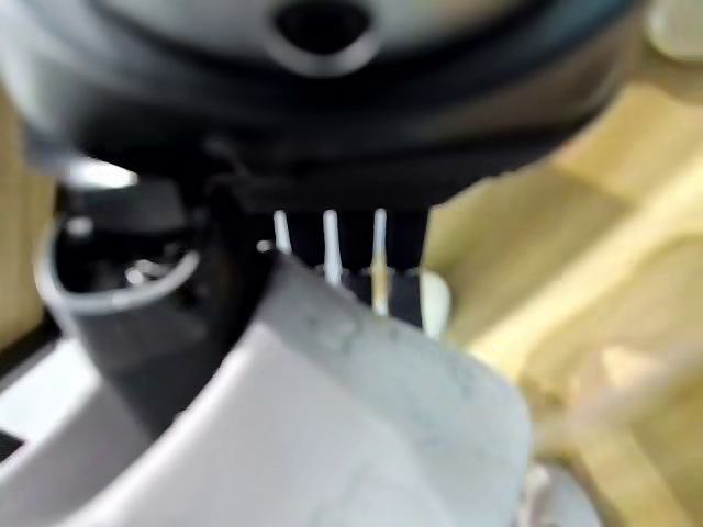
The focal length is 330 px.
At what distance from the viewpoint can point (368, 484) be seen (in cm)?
6.3

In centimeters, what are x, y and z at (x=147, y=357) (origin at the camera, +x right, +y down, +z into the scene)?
(-3.9, 1.6, 6.3)

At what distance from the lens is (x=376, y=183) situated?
0.07m

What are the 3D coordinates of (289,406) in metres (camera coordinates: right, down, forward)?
(-0.012, 0.026, 0.064)

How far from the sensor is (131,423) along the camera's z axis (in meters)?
0.07

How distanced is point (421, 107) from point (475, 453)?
0.07 meters

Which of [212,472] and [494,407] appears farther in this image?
[494,407]

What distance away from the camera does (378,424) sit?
66 mm

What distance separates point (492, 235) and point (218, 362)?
312 millimetres

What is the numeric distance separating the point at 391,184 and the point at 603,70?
36mm

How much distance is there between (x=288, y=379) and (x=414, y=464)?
1.17 inches

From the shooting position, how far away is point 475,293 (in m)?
0.33

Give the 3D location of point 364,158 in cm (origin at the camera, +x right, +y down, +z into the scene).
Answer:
(0.2, -2.1, 5.8)

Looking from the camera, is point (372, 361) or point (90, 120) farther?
point (372, 361)

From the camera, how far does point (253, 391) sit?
2.47 inches

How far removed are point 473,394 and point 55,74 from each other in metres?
0.10

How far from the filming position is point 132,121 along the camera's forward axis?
0.05m

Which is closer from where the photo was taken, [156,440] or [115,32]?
[115,32]

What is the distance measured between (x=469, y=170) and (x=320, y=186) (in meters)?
0.03

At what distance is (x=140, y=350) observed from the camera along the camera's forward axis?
62 mm

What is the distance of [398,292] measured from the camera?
0.12 m
